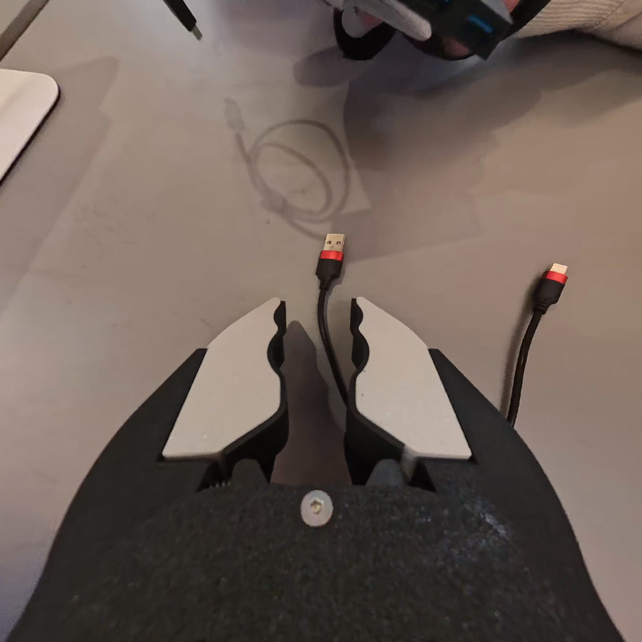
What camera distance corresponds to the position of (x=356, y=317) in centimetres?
11.5

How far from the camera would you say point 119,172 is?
20.3 centimetres

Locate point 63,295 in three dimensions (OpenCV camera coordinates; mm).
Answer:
(-170, -17, 177)

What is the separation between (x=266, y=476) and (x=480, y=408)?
0.110m

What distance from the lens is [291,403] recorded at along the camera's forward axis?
14.6 centimetres

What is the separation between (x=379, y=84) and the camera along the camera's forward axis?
20.4cm

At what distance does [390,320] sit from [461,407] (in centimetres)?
4.4

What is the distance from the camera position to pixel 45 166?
21.1cm

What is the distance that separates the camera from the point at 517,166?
0.569 feet

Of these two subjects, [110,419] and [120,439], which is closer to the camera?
[120,439]

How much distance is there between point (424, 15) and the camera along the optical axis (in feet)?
0.292

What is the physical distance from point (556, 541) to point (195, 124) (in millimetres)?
287

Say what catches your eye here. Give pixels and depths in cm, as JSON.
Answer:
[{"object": "smooth grey table", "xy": [121, 243], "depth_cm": 18.5}]

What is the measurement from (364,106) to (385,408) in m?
0.222

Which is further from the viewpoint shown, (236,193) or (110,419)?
(236,193)

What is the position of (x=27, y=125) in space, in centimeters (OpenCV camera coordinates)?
(-24.0, -16.0, 22.0)

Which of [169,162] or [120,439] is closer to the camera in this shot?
[120,439]

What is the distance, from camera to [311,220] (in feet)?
0.580
